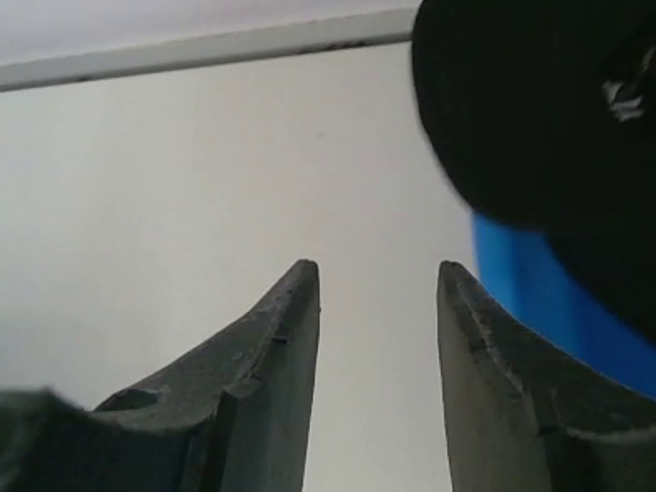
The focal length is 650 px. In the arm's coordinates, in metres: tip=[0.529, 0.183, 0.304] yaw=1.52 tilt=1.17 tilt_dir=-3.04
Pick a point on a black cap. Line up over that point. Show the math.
Black cap: at (595, 100)
Where the gripper would land: (529, 328)
Offset right in the picture ≈ 0.052 m
Offset up in the picture ≈ 0.106 m
Picture right, in the arm's axes = (cos(yaw), sin(yaw)) = (cos(1.52), sin(1.52)) = (0.051, 0.999)
Picture up, in the arm's axes = (-sin(yaw), cos(yaw)) = (-0.999, 0.051)
Move = offset right × picture right + offset up × picture up = 0.052 × (0.051, 0.999) + 0.106 × (-0.999, 0.051) = (-0.103, 0.057) m
Target = tip + move = (0.529, 0.183) + (-0.103, 0.057) = (0.426, 0.240) m
Length of the move = √((-0.103)² + 0.057²) = 0.118 m
Lined up before the move (within 0.02 m)? 0.118 ≥ 0.02, so no
